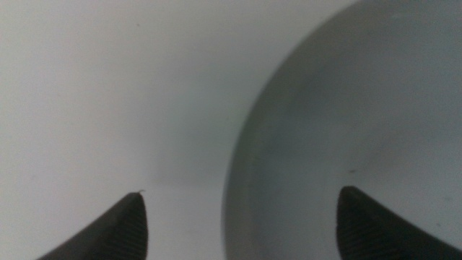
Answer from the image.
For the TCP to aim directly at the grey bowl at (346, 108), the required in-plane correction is 46 millimeters to the right and 27 millimeters up.
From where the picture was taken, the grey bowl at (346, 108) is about 143 millimeters away.
